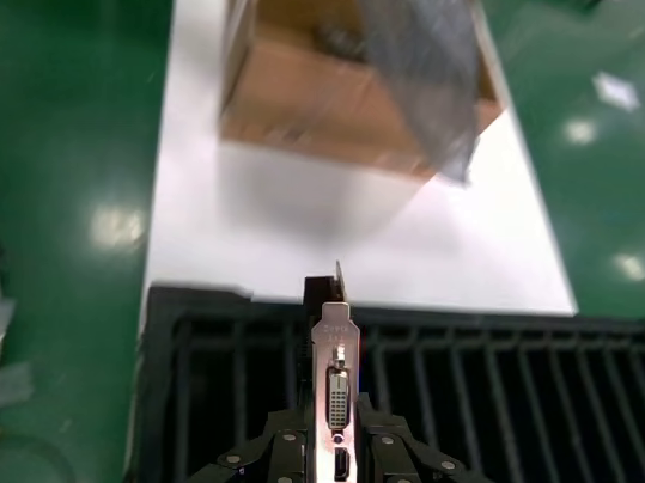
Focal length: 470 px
The spot at pixel (312, 34) has a depth from the camera of 71.1 centimeters.
A straight line from the spot at pixel (109, 474) to the spot at pixel (200, 200) would be 73.1 centimeters long.
The camera's distance to the spot at pixel (200, 200) is greater than its distance to the spot at pixel (554, 329) by 7.0 centimeters.
The spot at pixel (612, 55) sits 274.3 centimeters from the camera.
The distance between the lens and the spot at pixel (109, 474) is 94.9 centimeters.
